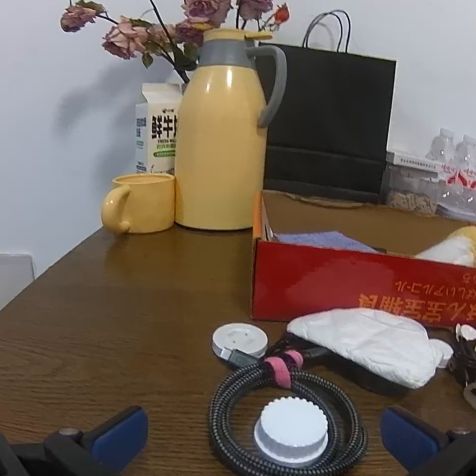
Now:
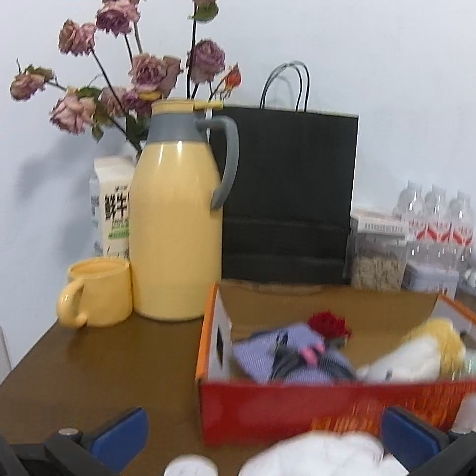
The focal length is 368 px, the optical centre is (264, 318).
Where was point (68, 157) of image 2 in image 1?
[111, 90]
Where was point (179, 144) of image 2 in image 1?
[229, 68]
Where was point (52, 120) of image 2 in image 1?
[105, 44]
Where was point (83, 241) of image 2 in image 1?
[124, 165]
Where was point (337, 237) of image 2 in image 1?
[373, 169]
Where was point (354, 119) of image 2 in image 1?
[392, 62]
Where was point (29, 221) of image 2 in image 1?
[68, 150]
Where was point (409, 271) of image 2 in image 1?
[440, 210]
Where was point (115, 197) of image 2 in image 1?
[162, 118]
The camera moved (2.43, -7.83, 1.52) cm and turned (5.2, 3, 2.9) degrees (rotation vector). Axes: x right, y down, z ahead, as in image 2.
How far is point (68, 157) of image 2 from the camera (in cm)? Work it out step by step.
Same point in image 1: (111, 90)
Lens distortion: too large to triangulate
Estimated depth ≈ 63.8 cm
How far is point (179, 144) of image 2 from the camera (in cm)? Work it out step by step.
Same point in image 1: (229, 68)
Lens distortion: too large to triangulate
Estimated depth ≈ 44.1 cm
